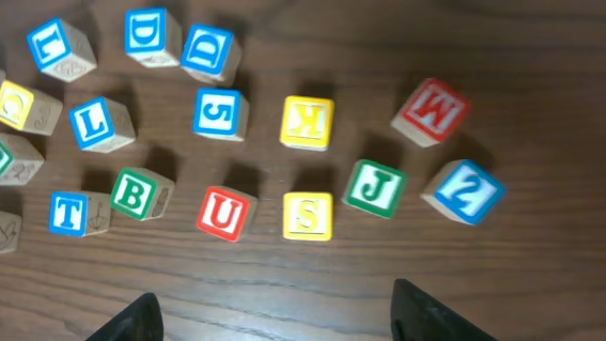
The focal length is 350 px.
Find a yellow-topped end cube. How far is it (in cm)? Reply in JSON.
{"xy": [308, 206], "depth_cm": 22.2}
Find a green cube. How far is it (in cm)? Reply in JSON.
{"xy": [377, 181], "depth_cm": 21.4}
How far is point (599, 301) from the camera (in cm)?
22.2
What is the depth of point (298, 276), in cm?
25.4
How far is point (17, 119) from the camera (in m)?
0.258
